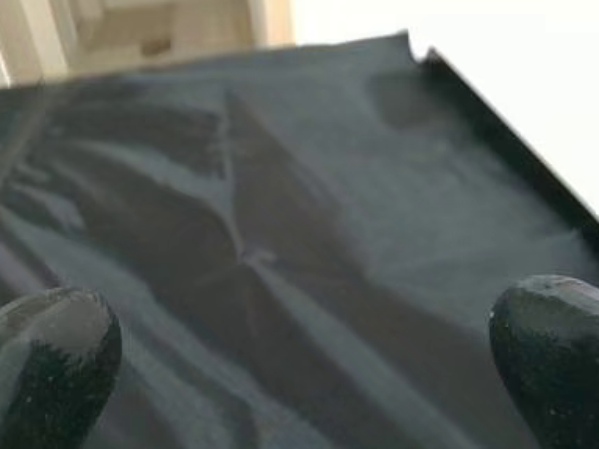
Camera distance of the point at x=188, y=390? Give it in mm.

224

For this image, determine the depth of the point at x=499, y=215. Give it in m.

0.304

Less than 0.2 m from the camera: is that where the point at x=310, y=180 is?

no

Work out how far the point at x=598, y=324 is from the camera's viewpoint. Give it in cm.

7.9

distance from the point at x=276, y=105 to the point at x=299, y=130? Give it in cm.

4.4

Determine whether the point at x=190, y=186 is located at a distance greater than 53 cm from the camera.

no

